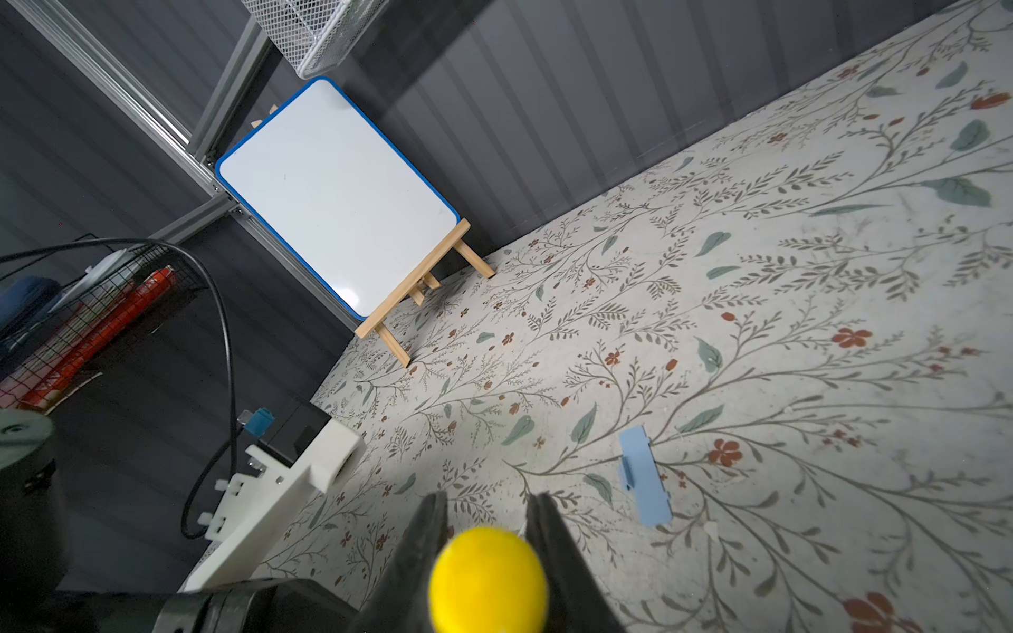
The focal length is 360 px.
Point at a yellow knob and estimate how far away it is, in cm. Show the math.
Location: (487, 581)
Edge pixels: (430, 579), (546, 579)
Size in the image = 546 - 430 = 116 px
Actual size ~ 1.9 cm
Depth = focal length * actual size / size in the image = 360 * 1.9 / 116 = 5.9 cm
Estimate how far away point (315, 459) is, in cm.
18.4
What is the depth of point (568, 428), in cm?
28.8
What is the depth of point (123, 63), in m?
0.675
